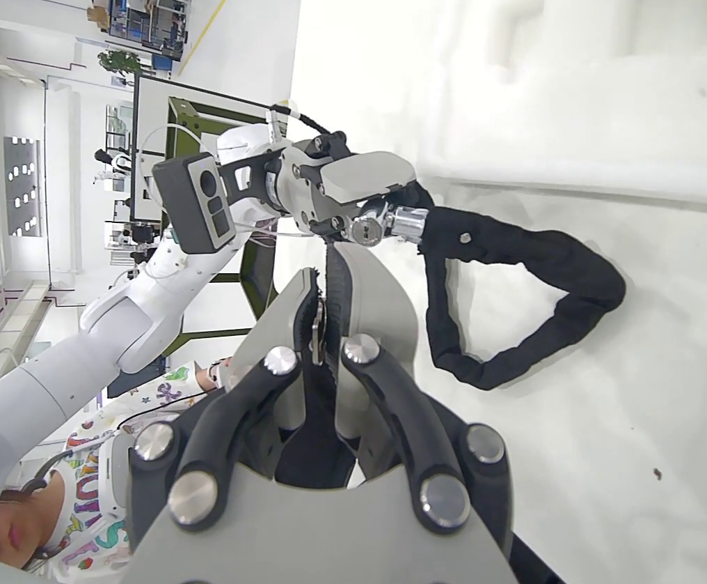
Input: Identify whichever of the keyhole at [366, 232] and the spot at pixel [271, 180] lies farther from the camera.
Output: the spot at pixel [271, 180]
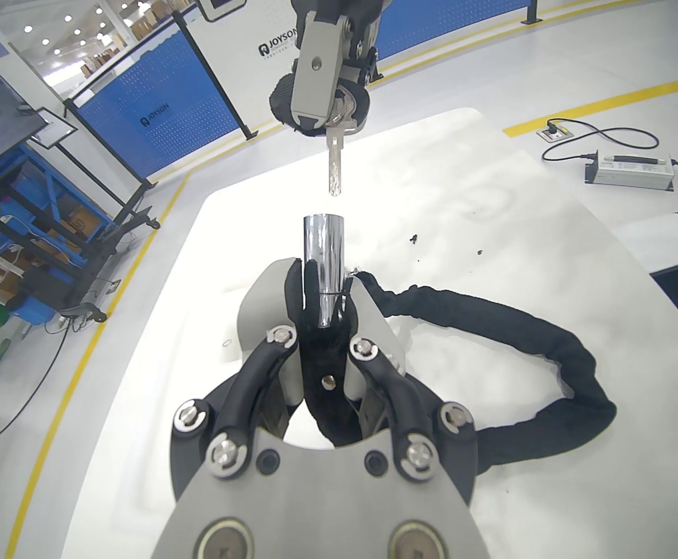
Input: Identify whichever of the lock at [325, 238] and the key at [335, 163] lies farther from the camera.
Output: the key
